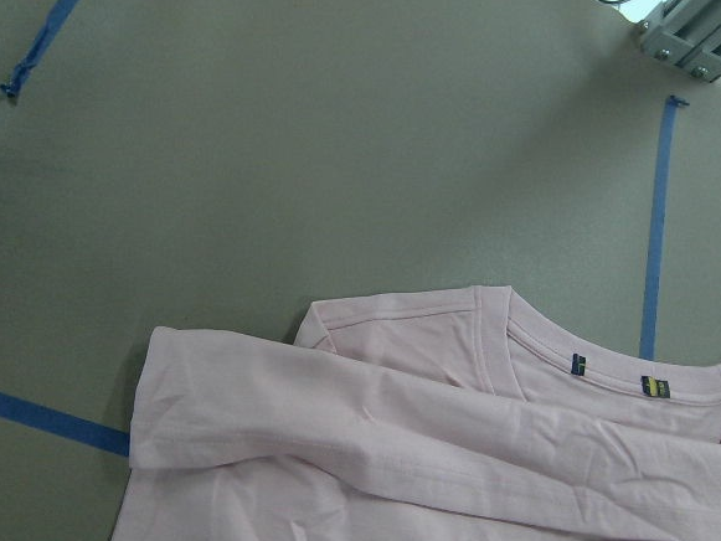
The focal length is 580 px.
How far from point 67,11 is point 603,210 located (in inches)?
13.96

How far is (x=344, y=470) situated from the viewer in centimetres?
28.3

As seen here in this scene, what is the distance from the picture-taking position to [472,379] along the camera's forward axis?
32.4 centimetres

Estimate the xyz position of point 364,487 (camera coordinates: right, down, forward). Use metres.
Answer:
(0.002, 0.107, 0.284)

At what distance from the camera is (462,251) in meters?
0.349

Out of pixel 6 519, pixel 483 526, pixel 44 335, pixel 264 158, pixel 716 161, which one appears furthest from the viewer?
pixel 716 161

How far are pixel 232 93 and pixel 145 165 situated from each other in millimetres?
70

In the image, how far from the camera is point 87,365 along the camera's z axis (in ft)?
0.905

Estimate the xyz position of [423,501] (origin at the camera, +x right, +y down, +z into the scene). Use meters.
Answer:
(0.032, 0.117, 0.290)

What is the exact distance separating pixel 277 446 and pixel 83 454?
89 millimetres

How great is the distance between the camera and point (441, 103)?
15.07 inches

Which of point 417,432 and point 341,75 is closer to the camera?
point 417,432

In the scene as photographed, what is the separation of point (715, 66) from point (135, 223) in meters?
0.427

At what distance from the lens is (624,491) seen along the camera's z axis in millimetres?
322

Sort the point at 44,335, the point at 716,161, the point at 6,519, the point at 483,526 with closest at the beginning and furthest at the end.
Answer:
the point at 6,519
the point at 44,335
the point at 483,526
the point at 716,161

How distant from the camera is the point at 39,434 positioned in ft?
0.855

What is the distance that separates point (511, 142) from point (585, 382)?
0.162 meters

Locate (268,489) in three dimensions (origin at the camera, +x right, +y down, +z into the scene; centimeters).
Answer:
(-4.4, 10.5, 27.4)

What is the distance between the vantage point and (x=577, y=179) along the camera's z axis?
0.390 metres

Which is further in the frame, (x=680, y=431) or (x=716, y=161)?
(x=716, y=161)

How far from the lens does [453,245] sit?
34.9 cm

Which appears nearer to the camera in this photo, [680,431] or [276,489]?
[276,489]

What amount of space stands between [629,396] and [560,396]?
47 millimetres
